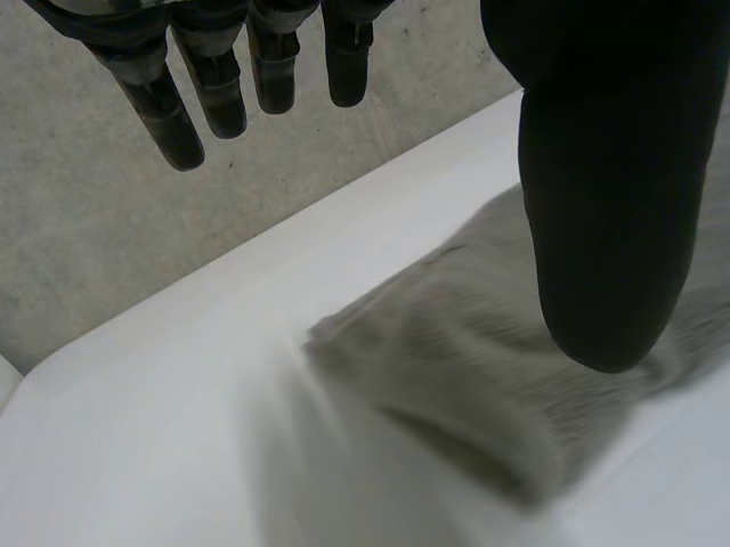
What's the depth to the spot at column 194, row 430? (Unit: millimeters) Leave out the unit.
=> 325
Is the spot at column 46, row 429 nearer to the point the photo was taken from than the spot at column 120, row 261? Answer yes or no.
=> yes
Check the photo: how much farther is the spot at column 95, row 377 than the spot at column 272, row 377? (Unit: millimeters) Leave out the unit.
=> 118
